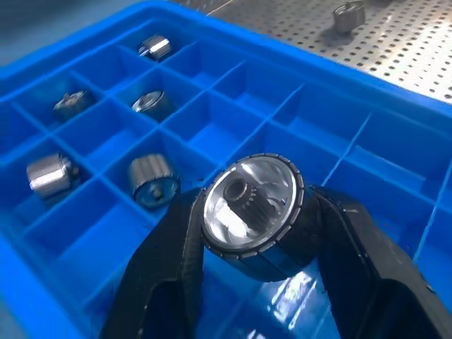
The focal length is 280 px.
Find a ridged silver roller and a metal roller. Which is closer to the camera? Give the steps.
Ridged silver roller: pixel (154, 180), depth ≈ 17.0 cm
Metal roller: pixel (156, 47), depth ≈ 25.7 cm
Comparison: 17.0 < 25.7
Closer to the camera: ridged silver roller
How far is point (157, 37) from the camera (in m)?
0.26
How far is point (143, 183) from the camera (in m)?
0.17
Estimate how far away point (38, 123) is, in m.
0.20
